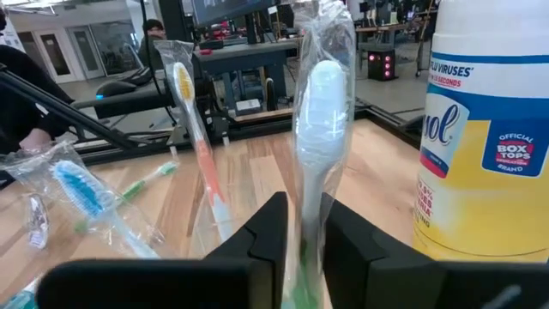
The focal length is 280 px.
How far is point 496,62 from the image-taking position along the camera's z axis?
13.5cm

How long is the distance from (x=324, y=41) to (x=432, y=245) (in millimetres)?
187

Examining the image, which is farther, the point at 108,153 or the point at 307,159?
the point at 108,153

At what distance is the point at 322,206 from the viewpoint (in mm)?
85

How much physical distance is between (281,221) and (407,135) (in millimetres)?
459

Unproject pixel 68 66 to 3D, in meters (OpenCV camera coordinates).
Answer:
(-3.261, -1.409, 4.355)

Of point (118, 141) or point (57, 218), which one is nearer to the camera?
point (57, 218)

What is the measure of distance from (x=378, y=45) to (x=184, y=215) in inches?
213.60

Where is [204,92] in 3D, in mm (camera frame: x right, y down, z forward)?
(-138, -125, 546)

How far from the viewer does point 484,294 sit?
36mm

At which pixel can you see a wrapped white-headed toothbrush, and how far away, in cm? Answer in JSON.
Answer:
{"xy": [319, 112], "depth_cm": 7.9}

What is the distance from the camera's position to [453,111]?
0.528 feet

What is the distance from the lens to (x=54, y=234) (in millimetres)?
356

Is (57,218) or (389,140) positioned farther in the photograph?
(389,140)

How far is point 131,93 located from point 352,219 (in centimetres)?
99.2

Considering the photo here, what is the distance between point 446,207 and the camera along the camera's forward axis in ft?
0.60

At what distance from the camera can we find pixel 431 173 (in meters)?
0.19

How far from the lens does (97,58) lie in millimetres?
4428
